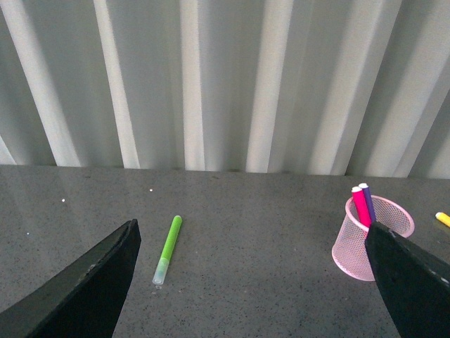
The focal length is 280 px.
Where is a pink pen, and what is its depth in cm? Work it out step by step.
Position in the image: (356, 191)
Endpoints: (355, 187), (366, 226)
Apparent size = √((366 − 355)² + (226 − 187)²) = 41 px
Actual size ≈ 5.7 cm
Depth = focal length × actual size ÷ apparent size = 280 × 5.7 ÷ 41 = 38.9 cm
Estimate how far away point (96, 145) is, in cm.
67.0
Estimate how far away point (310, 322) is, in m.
0.359
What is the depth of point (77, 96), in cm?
58.9
